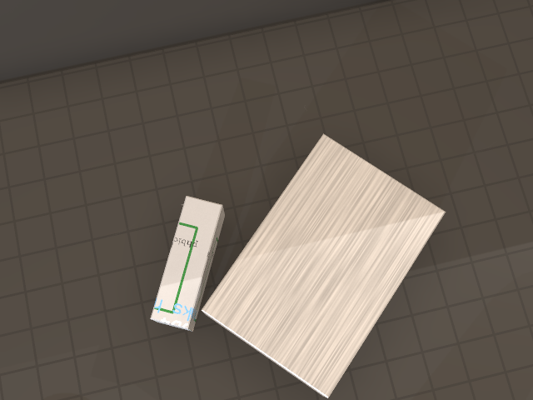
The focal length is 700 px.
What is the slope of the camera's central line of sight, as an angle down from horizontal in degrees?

76

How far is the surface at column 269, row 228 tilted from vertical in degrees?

90

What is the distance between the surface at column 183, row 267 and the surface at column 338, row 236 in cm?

10.5

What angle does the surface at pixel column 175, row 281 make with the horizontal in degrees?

0

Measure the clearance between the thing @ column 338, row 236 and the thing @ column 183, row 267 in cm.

0.6

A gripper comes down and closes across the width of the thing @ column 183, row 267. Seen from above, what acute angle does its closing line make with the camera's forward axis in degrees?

76

